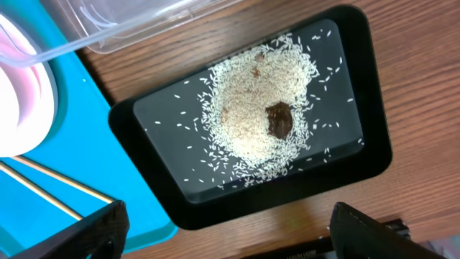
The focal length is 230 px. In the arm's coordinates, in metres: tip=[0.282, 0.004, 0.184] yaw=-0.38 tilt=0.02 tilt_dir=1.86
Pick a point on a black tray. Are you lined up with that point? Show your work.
Black tray: pixel (200, 205)
Where the gripper would land: (231, 92)
Gap right in the image ~ -0.044 m
Gap up in the image ~ -0.163 m
Image right, in the arm's axes = (cos(yaw), sin(yaw)) = (cos(-0.38), sin(-0.38)) = (0.929, -0.371)
Image up, in the arm's axes = (-sin(yaw), cos(yaw)) = (0.371, 0.929)
Move = gap right * image right + gap up * image up = -0.044 * (0.929, -0.371) + (-0.163) * (0.371, 0.929) = (-0.101, -0.135) m
Goal = tip + move = (0.282, 0.004) + (-0.101, -0.135) = (0.181, -0.131) m
Distance to move = sqrt((-0.101)**2 + (-0.135)**2) = 0.169 m
Lined up (within 0.02 m)? 0.169 >= 0.02, so no
